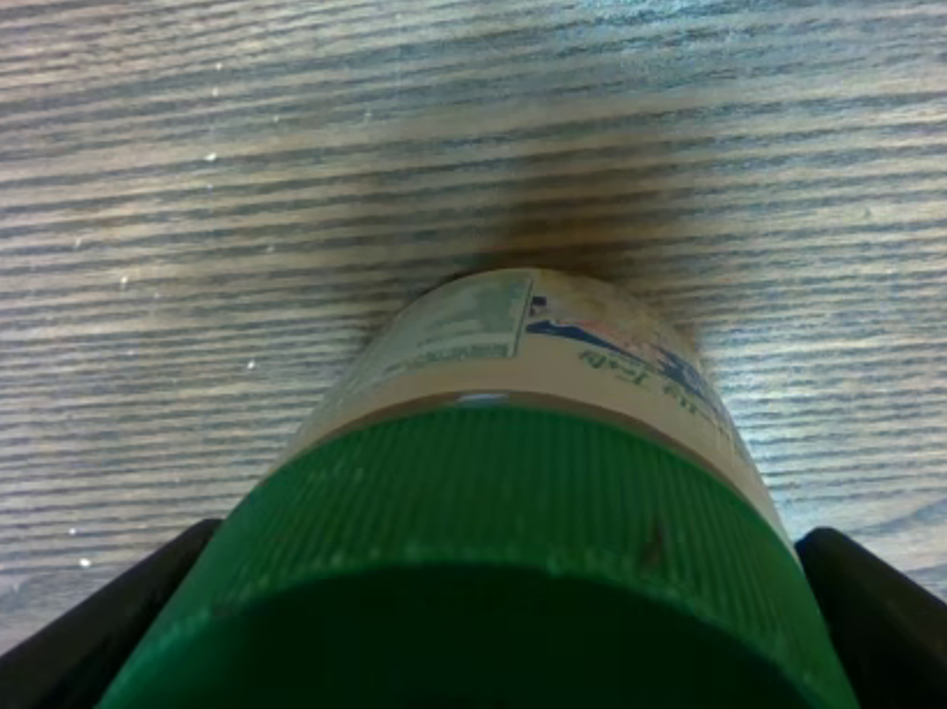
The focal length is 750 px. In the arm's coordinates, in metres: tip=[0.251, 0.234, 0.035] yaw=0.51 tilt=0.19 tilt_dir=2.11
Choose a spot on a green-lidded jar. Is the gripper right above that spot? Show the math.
Green-lidded jar: at (503, 545)
Spot straight below the gripper: (541, 424)
Gap right in the picture ≈ -0.002 m
Gap up in the picture ≈ 0.025 m, after correcting for the viewing angle (in raw pixels, the point is below the landing spot)
Picture right, in the arm's axes = (cos(yaw), sin(yaw)) = (cos(0.51), sin(0.51)) = (0.873, 0.488)
Picture up, in the arm's axes = (-sin(yaw), cos(yaw)) = (-0.488, 0.873)
Move = gap right · picture right + gap up · picture up = -0.002 · (0.873, 0.488) + 0.025 · (-0.488, 0.873) = (-0.014, 0.021) m
Target = tip + move = (0.251, 0.234) + (-0.014, 0.021) = (0.237, 0.255) m
Length of the move = √((-0.014)² + 0.021²) = 0.025 m
Lined up (within 0.02 m)? 0.025 ≥ 0.02, so no
